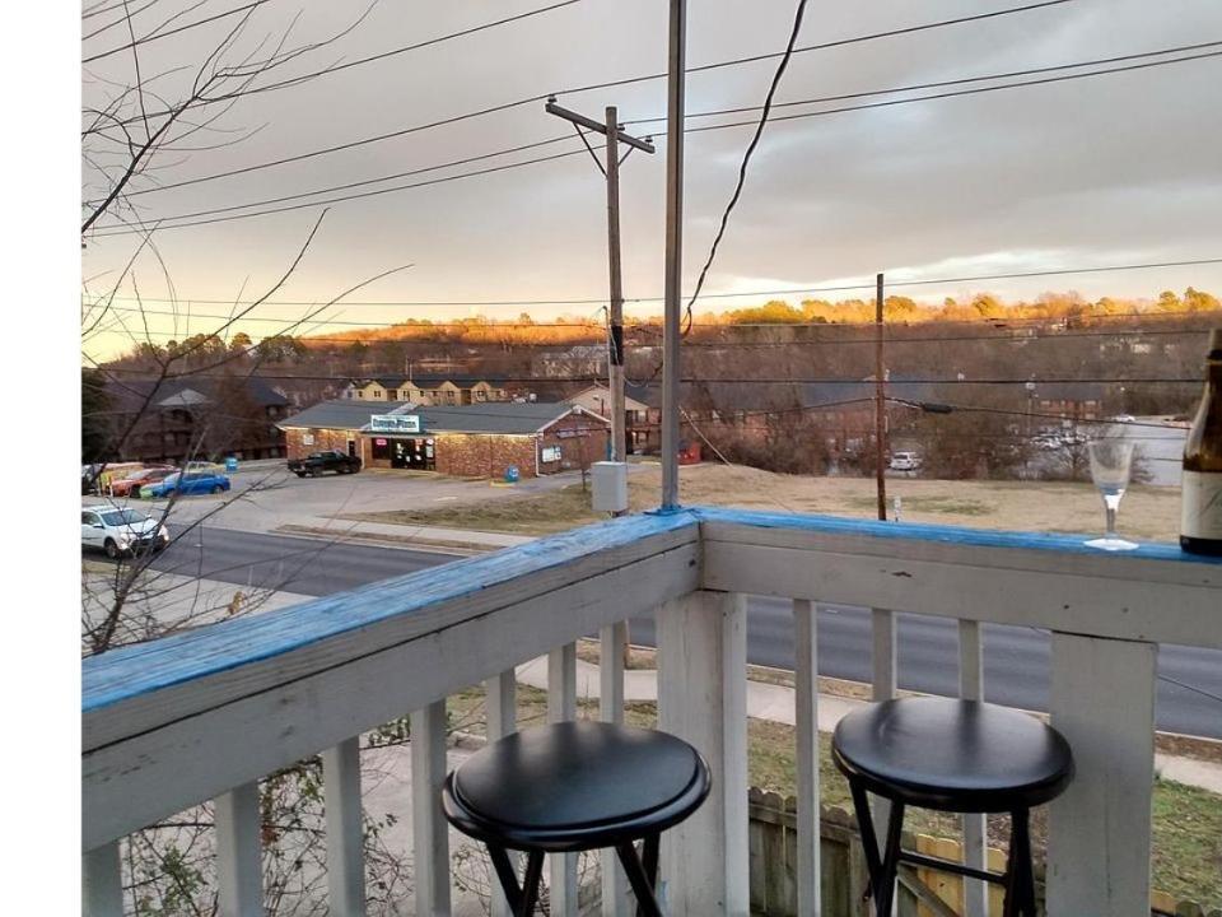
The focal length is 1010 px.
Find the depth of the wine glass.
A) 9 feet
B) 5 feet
B
